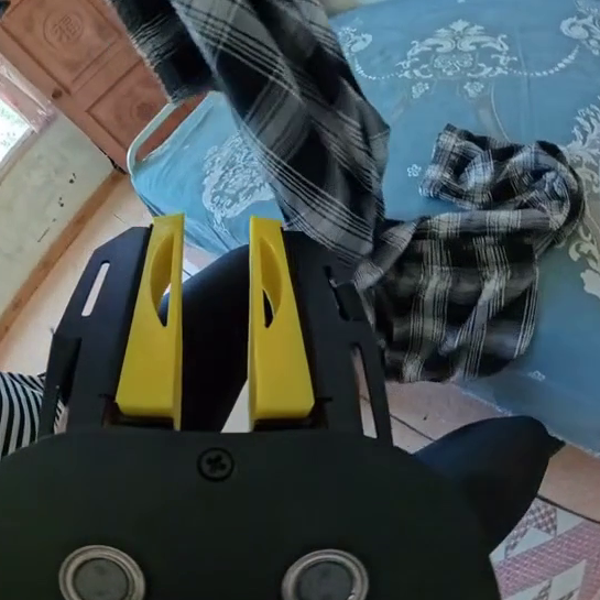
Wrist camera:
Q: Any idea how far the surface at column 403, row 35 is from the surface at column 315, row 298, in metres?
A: 0.803 metres
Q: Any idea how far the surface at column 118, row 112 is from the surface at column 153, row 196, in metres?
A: 1.574 metres
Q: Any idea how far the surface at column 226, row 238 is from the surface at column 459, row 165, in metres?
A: 0.420 metres
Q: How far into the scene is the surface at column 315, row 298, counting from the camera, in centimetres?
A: 9.0 centimetres
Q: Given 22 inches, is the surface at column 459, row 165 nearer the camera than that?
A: Yes
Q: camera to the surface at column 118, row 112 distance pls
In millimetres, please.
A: 1639 millimetres
